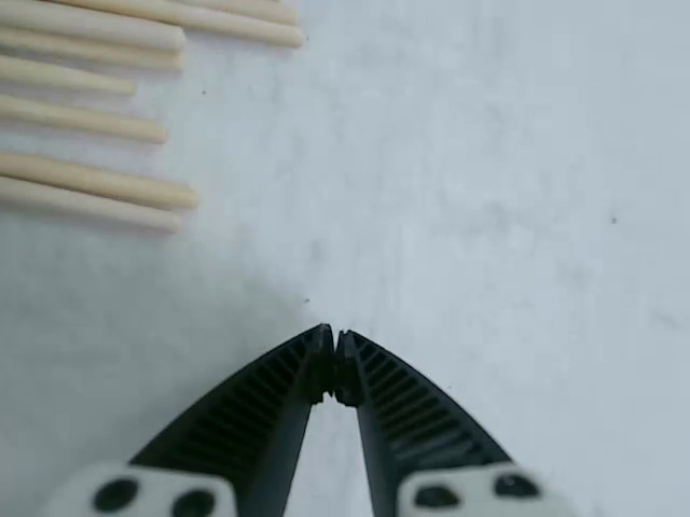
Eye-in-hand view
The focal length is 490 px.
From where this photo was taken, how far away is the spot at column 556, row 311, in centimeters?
20.9 centimeters
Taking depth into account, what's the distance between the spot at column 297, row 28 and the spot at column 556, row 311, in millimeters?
153 millimeters
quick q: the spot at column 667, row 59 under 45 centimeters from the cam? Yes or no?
yes
